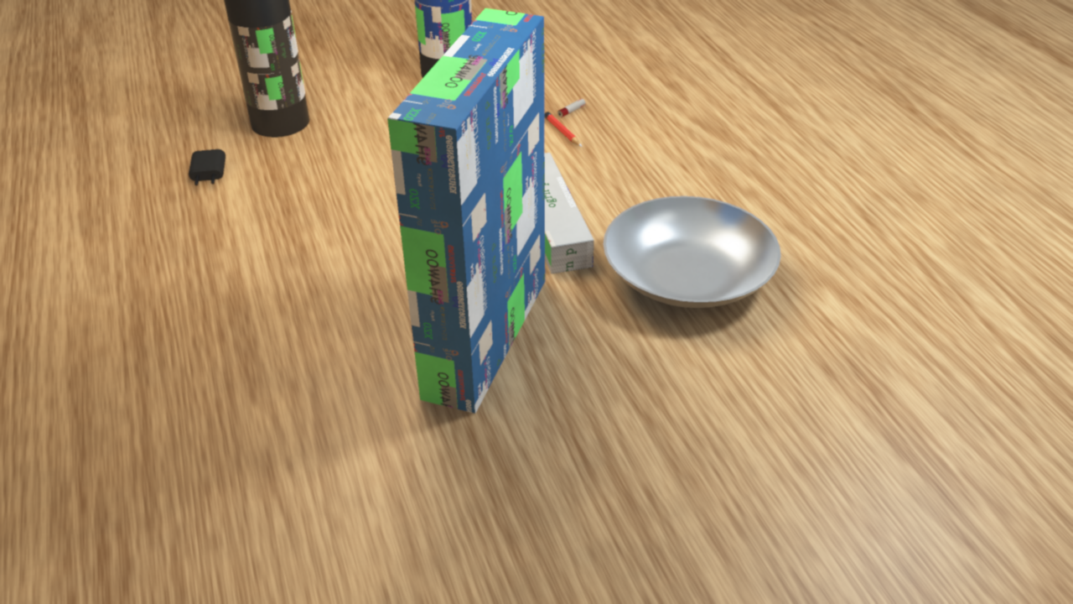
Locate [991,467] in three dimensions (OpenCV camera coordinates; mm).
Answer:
(393, 143, 880)

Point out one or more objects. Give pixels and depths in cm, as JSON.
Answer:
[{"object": "charger", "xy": [207, 165], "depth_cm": 122.8}, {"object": "pencil", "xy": [562, 128], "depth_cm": 130.7}]

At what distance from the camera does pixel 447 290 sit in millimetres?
847

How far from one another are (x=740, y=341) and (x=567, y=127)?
44.6 centimetres

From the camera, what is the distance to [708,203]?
1.13 m

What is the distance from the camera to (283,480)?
0.88 meters

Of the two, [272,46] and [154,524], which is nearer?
[154,524]

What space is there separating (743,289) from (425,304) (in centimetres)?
35.7

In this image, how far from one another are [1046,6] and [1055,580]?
1.12 metres

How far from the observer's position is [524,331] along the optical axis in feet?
3.35

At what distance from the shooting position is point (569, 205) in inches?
44.25

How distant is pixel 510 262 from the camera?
3.096 feet

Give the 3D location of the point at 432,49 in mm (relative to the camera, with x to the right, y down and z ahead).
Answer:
(-142, -343, 1383)

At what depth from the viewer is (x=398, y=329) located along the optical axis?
1.02m

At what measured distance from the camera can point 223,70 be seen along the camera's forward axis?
1.45 metres

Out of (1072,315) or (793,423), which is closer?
(793,423)

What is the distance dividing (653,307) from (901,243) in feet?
0.99

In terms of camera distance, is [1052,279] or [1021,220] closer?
[1052,279]
